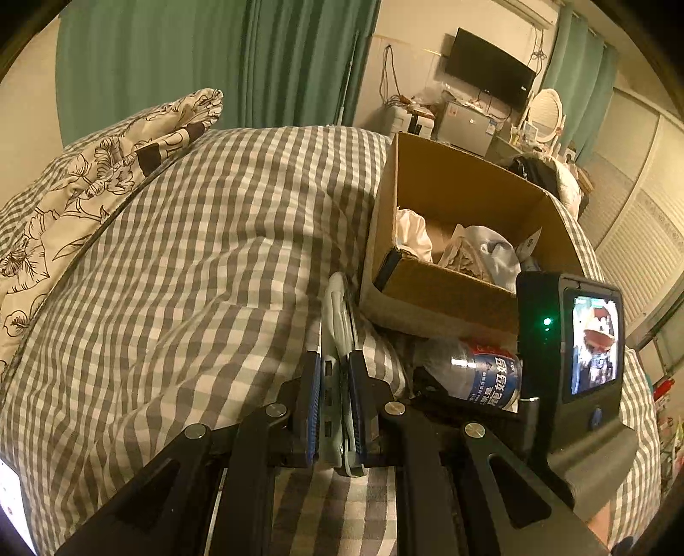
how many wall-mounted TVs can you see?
one
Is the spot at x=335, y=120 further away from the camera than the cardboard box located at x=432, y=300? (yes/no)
yes
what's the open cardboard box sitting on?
the checked bedding
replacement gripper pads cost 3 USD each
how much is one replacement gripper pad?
One replacement gripper pad costs 3 USD.
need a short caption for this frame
Gripper holding a pale green item in a bedroom
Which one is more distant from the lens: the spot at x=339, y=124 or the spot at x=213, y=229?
the spot at x=339, y=124
